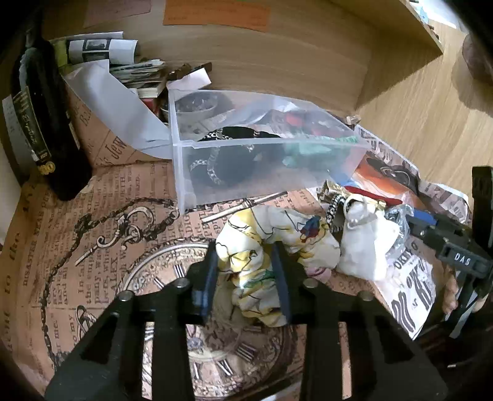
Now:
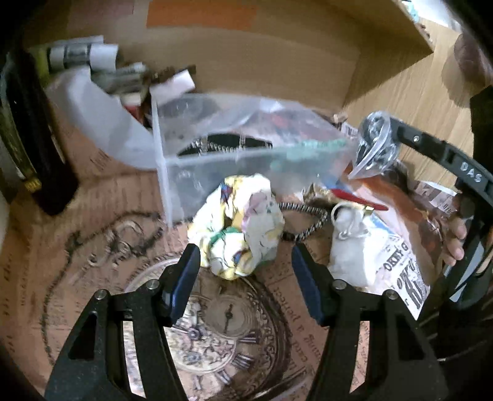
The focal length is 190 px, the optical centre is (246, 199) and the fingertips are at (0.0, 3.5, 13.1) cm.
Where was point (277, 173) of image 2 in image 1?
[290, 169]
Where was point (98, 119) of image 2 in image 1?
[115, 109]
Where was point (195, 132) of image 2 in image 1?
[210, 126]
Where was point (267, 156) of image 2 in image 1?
[280, 148]
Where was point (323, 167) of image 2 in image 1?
[335, 164]
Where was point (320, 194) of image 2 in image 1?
[334, 189]
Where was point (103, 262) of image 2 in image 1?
[112, 244]
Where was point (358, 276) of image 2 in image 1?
[369, 268]
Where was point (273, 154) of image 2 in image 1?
[286, 146]
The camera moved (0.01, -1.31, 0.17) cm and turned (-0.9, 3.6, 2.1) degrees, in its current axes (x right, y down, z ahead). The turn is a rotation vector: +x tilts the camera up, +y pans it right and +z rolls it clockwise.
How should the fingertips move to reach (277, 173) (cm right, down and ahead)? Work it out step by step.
Match in image 1: (290, 169)
Lens distortion: small
Corrected for the turn = (290, 169) rotated by (0.9, -3.6, -2.1) degrees = (277, 165)
Shift in y = 165 - 173 = -8 px, too small to triangulate
Depth by eye: about 18.8 cm
Right of the camera = (x - centre x) * depth / focal length = (277 - 246) * 18.8 / 190 = 3.1 cm
Down from the camera = (y - centre y) * depth / focal length = (173 - 199) * 18.8 / 190 = -2.6 cm
From the fingertips = (right, down, depth) - fingertips = (3.1, -2.6, 18.8) - (0.0, 3.5, 13.1) = (3.1, -6.1, 5.7) cm
Is that point where the fingertips would close? no
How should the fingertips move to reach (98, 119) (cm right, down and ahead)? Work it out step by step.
Match in image 1: (115, 109)
Lens distortion: noticeable, but triangulation still works here
Corrected for the turn = (115, 109) rotated by (0.9, -3.6, -2.1) degrees = (92, 106)
Shift in y = 106 - 119 = -13 px
Pixels from centre = 106 - 199 = -93 px
Depth = (focal length * move down - pixels from centre * move ahead) / shift = (190 * (-1.31) - (-93) * 0.17) / (-13) = (-248.9 - (-15.81)) / (-13) = -233.09 / (-13) = 17.9 cm
Right of the camera: about -20.0 cm
Down from the camera: about -10.7 cm
From the fingertips = (right, down, depth) - fingertips = (-20.0, -10.7, 17.9) - (0.0, 3.5, 13.1) = (-20.0, -14.2, 4.8) cm
Is that point where the fingertips would close? no
